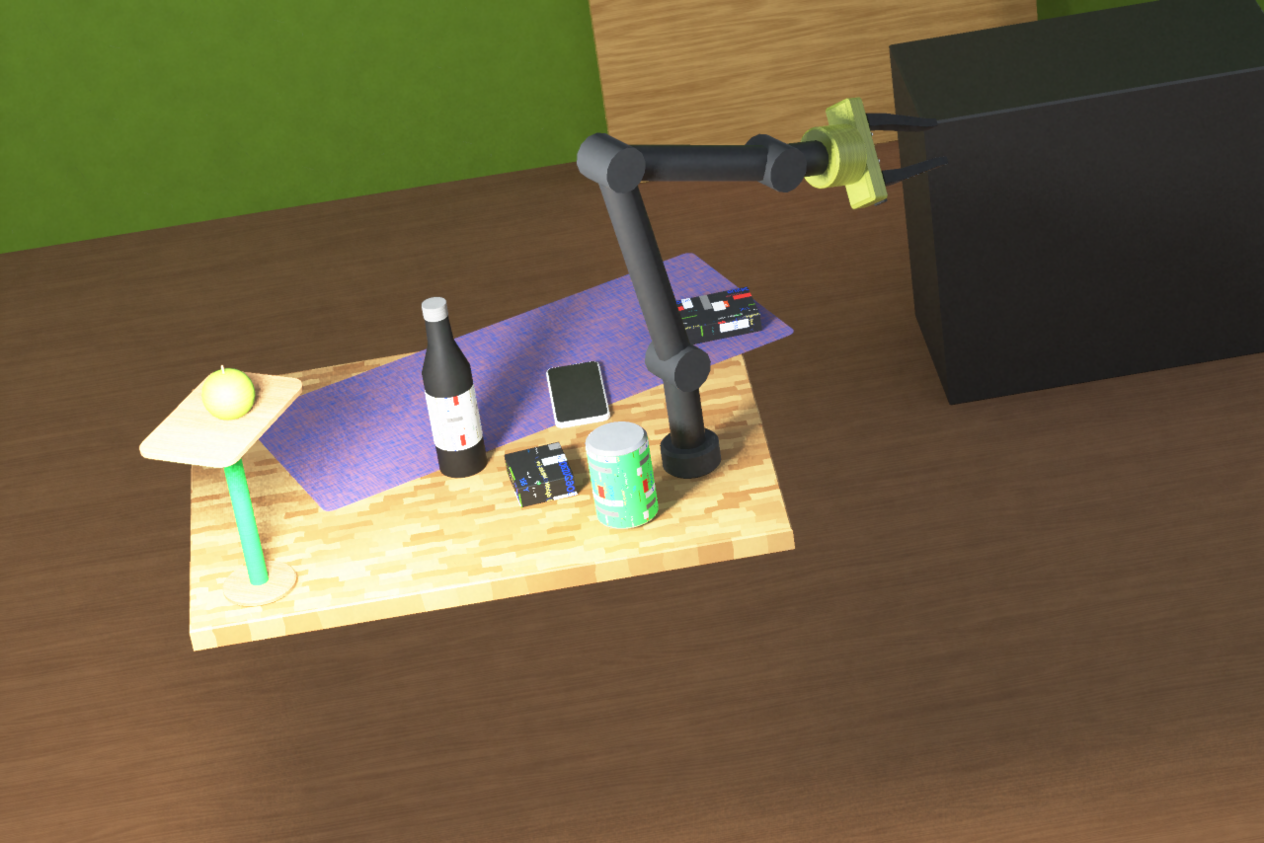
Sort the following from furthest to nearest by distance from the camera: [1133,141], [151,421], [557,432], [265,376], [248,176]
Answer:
[248,176]
[151,421]
[1133,141]
[557,432]
[265,376]

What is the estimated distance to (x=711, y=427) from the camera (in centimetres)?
410.4

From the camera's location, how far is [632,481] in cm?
389.5

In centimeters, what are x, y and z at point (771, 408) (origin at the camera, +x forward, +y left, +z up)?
(592.7, -25.0, 2.4)

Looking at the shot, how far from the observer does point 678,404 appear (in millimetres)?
3969

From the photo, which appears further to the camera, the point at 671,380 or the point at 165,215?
the point at 165,215

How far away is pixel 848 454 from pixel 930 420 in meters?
0.171

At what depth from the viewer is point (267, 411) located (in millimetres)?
3801

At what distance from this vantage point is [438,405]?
4.028 metres

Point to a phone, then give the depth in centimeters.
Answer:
(578,394), 420.0 centimeters

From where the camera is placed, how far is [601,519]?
12.920ft

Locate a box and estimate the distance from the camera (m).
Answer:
(540,474), 4.010 m

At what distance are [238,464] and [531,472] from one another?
381 millimetres

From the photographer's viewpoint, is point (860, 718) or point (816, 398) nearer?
point (860, 718)

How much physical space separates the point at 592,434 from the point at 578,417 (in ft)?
0.789

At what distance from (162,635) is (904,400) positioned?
4.501 ft

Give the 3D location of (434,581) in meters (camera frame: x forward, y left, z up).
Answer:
(3.889, 0.232, -0.188)

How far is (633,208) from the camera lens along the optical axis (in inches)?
149.93

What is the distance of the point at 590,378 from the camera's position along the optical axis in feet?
13.877
